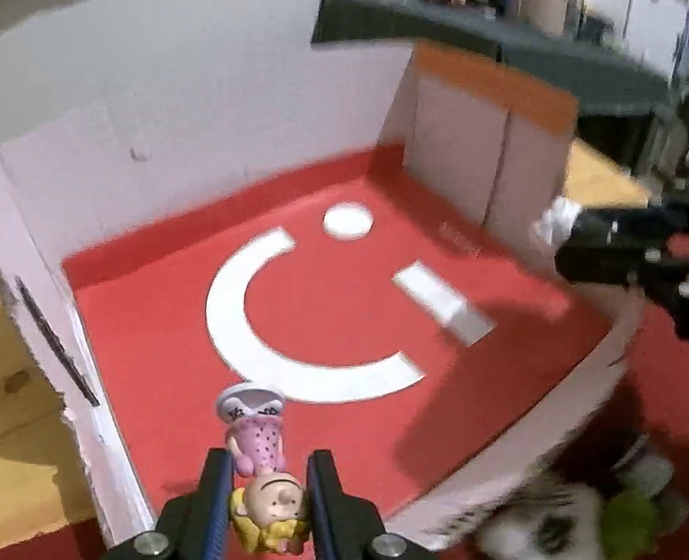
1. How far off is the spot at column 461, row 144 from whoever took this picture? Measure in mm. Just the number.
294
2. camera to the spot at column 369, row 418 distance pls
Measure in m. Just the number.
0.187
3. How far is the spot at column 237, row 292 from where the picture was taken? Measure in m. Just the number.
0.241
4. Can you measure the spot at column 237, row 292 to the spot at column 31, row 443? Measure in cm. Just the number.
14.0
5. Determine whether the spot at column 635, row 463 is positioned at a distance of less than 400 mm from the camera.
Yes
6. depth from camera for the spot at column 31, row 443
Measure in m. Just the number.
0.165
